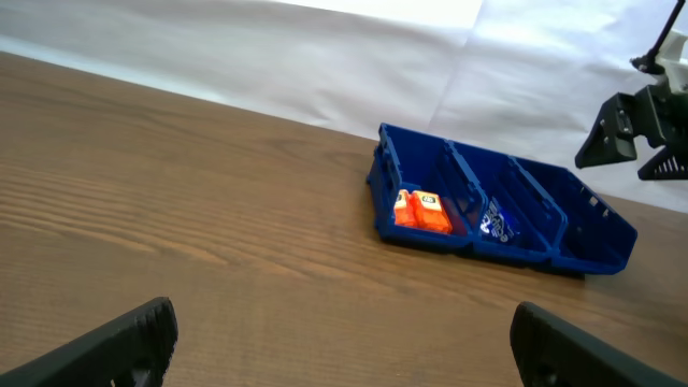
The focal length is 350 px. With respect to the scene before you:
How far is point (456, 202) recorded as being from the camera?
1.355 feet

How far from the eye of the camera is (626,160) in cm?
32.8

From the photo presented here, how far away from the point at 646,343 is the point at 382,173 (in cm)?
33.4

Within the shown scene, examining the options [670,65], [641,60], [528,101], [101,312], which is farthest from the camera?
[528,101]

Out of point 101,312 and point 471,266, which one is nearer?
point 101,312

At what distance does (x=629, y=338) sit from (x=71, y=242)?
1.806ft

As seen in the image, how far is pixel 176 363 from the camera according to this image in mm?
233

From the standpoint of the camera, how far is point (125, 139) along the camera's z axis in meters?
0.437

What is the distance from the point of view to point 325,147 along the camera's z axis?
55.4 cm

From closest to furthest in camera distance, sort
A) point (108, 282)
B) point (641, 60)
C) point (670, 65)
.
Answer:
point (108, 282), point (670, 65), point (641, 60)

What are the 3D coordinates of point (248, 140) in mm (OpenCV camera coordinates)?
(-129, -80, 511)

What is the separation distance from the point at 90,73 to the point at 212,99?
19.5 cm

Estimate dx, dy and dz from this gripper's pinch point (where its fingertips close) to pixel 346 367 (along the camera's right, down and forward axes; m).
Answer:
(0.007, 0.094, 0.165)

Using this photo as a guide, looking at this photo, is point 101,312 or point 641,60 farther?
point 641,60

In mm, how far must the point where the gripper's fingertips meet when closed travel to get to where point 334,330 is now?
203

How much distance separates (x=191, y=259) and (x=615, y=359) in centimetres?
30.5

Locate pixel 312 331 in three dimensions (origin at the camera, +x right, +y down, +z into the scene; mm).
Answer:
(-19, 110, 279)

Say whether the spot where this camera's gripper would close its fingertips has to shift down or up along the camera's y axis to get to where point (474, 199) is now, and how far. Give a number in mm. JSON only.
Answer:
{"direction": "up", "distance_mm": 30}

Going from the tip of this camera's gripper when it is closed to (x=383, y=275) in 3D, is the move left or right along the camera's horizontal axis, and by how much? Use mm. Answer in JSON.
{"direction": "right", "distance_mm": 47}

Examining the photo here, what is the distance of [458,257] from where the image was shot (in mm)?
407

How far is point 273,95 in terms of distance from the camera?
58.9 cm

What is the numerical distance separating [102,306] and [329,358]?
0.171 m

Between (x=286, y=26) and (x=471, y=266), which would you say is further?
(x=286, y=26)

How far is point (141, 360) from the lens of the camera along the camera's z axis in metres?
0.087

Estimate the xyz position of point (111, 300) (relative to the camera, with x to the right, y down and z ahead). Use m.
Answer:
(-0.168, 0.079, 0.258)

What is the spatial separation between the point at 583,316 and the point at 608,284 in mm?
103

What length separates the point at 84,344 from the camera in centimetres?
7.2
